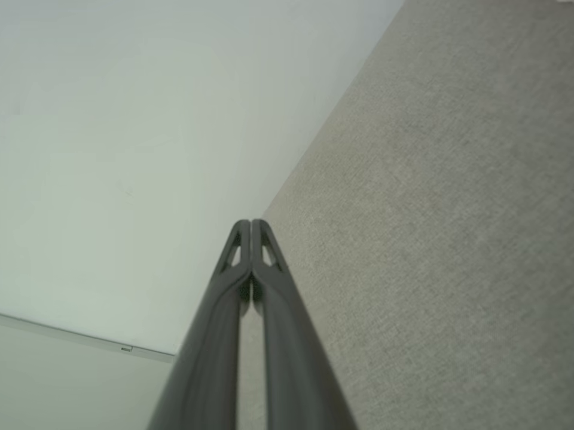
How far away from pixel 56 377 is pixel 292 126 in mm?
1070

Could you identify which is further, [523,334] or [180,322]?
[180,322]

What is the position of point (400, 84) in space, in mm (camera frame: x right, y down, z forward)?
(106, -124, 288)

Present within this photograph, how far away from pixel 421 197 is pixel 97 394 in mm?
1138

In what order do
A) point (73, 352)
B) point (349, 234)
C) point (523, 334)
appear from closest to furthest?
point (523, 334)
point (349, 234)
point (73, 352)

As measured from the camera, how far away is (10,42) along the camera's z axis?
0.457 m

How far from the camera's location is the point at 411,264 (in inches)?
7.90

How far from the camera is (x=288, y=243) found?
35.5cm

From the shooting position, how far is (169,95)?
545mm

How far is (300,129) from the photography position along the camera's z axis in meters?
0.620

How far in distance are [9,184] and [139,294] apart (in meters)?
0.459

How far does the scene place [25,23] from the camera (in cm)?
44.6

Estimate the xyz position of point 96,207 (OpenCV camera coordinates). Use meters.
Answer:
(-0.476, -0.020, 0.668)

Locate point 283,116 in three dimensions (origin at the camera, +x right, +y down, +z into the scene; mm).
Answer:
(-10, -205, 600)

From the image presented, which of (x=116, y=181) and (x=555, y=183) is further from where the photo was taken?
(x=116, y=181)

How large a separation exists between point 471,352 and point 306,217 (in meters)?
0.212

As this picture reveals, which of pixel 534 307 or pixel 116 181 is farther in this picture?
pixel 116 181

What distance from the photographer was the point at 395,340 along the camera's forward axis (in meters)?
0.191

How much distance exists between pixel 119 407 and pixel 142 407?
2.97 inches

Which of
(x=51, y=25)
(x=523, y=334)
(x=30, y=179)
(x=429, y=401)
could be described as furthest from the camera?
(x=30, y=179)

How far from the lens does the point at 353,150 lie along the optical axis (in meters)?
0.315

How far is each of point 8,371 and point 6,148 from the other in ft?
2.515

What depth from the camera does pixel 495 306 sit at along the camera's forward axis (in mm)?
155
